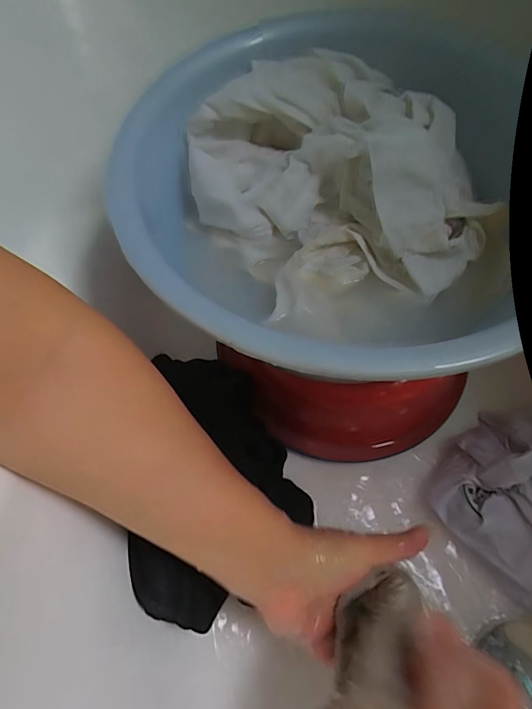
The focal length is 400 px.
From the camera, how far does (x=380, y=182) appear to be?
295mm

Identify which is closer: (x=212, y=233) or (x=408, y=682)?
(x=408, y=682)

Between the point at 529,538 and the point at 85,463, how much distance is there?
14.55 inches

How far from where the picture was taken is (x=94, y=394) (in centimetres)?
20.5

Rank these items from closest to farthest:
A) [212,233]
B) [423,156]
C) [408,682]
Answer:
[408,682]
[423,156]
[212,233]

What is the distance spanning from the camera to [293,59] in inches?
13.87

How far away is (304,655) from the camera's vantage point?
0.351 m

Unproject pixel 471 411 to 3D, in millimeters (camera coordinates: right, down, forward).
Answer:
(230, 64, 450)

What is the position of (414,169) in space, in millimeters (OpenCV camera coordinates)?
(111, -137, 298)

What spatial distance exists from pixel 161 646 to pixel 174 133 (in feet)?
1.367

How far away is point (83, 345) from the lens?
0.206 metres

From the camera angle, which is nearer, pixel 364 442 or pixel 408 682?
pixel 408 682

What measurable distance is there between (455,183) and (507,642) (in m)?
0.393

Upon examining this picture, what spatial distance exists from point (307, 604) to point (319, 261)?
25.6 centimetres

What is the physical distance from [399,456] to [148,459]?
0.952 ft

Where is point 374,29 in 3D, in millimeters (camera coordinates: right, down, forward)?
(96, -288, 355)

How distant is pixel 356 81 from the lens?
1.121ft

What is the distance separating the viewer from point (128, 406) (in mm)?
214

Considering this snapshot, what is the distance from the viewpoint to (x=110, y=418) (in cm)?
20.9

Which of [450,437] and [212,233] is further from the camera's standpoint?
[450,437]

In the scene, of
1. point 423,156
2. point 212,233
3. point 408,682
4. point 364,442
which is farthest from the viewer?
point 364,442

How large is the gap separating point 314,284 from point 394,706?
0.903ft

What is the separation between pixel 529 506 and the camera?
0.355m
